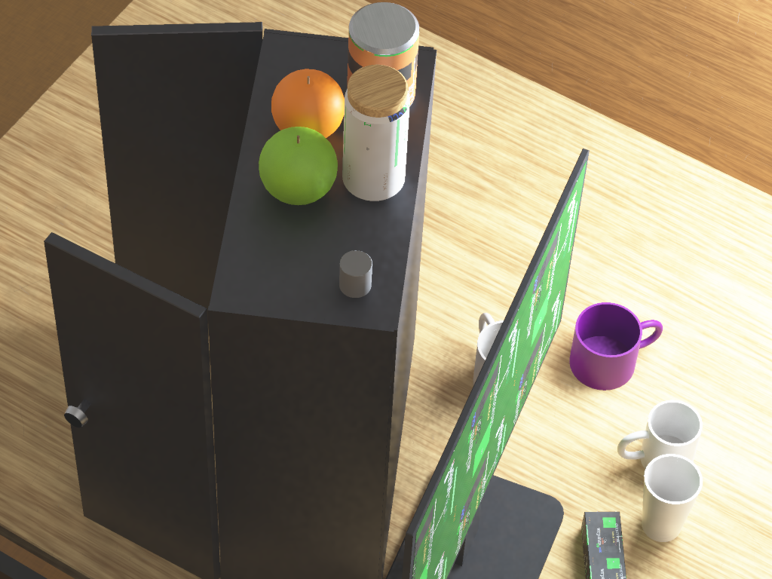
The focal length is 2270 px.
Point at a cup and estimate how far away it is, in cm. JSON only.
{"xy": [669, 495], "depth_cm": 279.9}
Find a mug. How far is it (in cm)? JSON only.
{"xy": [666, 433], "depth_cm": 287.9}
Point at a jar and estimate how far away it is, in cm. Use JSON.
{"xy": [375, 133], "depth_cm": 228.4}
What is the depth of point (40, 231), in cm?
304.5
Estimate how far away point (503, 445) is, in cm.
267.4
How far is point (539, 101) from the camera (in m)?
3.210
